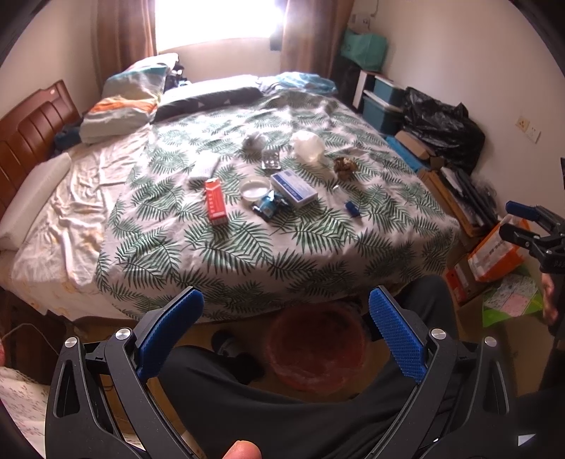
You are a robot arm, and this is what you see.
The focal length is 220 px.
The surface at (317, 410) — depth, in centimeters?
27.4 centimeters
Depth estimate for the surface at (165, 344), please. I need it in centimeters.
8.3 centimeters
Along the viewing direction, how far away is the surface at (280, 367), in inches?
21.4 inches
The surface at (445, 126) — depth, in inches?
39.9 inches
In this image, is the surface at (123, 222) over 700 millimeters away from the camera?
No
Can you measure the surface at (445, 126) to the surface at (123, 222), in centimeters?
176.9 centimeters
